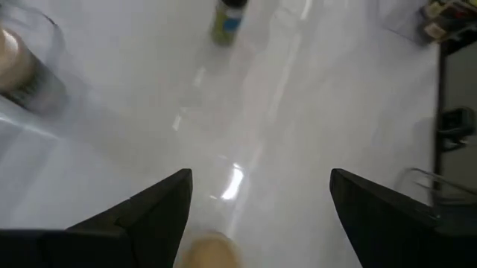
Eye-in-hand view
How big is the sideways gap from the hand to the green-lidded jar, and which way (cm)?
=> left: 3.7
How far ahead, along the approach direction, is the green-lidded jar from the gripper fingers (cm)? Digits only.
=> 28.0
In the wrist camera image, does the gripper need to move up or down to point straight at the green-lidded jar?
=> up
